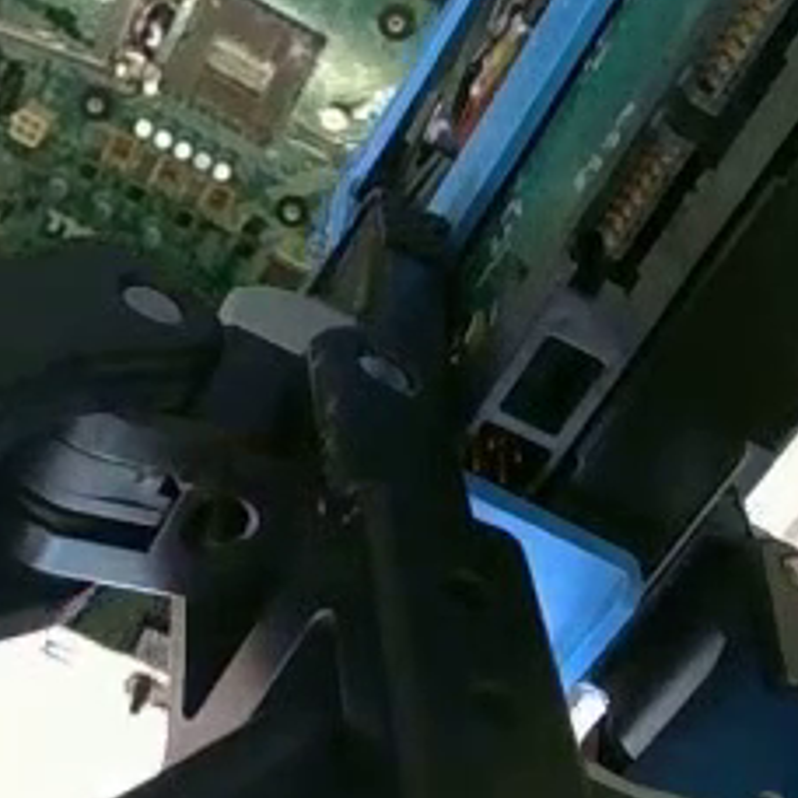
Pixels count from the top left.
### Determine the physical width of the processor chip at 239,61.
0.042m

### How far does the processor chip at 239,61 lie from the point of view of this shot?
0.456m

